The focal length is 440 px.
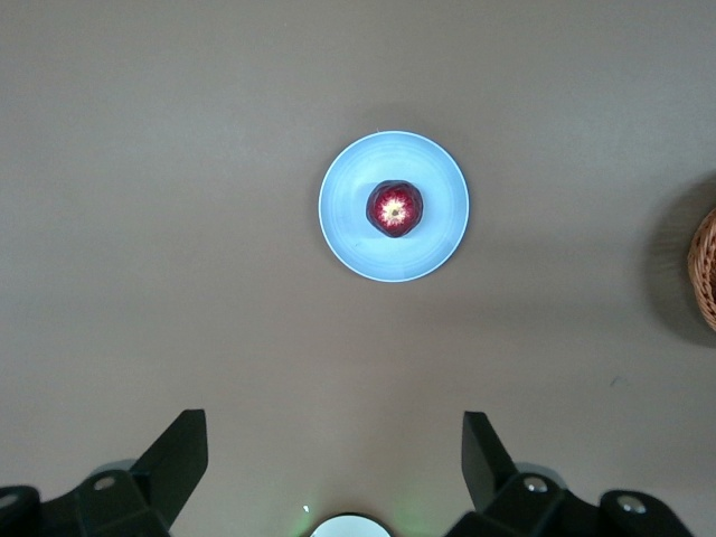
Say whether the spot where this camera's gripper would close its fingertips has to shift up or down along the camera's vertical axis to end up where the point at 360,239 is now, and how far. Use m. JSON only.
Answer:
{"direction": "up", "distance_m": 0.109}

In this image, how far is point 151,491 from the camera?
114 millimetres

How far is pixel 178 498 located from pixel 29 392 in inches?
29.73

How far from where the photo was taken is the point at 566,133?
56.8cm

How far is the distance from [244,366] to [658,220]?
0.626 metres

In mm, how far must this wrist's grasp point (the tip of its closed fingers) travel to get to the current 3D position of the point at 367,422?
535

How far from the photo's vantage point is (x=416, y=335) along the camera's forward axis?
637 mm

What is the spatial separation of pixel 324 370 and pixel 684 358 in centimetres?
52.3

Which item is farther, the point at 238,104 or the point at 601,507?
the point at 238,104

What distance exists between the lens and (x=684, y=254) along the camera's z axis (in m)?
0.591

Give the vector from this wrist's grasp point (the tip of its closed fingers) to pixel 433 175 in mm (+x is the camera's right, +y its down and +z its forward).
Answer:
(107, -194, 416)

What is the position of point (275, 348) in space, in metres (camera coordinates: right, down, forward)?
(-0.130, 0.113, 0.655)

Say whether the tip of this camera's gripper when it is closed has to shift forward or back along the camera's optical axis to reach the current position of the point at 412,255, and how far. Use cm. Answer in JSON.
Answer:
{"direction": "forward", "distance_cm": 43.6}

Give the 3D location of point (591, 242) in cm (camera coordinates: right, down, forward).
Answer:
(31.7, -4.3, 59.5)

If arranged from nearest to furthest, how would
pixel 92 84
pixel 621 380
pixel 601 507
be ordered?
pixel 601 507
pixel 92 84
pixel 621 380

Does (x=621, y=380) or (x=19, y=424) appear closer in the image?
(x=621, y=380)

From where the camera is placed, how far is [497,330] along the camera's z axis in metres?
0.629

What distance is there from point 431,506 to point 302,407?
26.5cm

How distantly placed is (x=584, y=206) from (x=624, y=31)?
21.9cm

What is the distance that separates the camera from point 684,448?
64.9cm

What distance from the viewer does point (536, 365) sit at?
636 mm

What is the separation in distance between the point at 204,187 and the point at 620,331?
0.629 m

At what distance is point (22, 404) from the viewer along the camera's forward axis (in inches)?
27.60

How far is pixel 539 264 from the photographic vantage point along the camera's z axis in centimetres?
60.6

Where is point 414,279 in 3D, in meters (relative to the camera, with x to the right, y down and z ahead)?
(0.075, 0.008, 0.620)

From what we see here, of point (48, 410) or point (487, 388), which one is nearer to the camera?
point (487, 388)

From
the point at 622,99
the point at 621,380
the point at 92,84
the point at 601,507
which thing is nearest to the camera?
the point at 601,507
